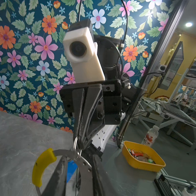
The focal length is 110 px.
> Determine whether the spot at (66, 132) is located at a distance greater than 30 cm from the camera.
yes
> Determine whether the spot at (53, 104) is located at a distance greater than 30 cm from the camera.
yes
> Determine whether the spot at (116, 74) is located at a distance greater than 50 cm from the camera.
no
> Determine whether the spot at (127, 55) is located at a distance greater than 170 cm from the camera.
no
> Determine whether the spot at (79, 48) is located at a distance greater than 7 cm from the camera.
yes
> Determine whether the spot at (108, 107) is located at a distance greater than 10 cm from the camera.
yes
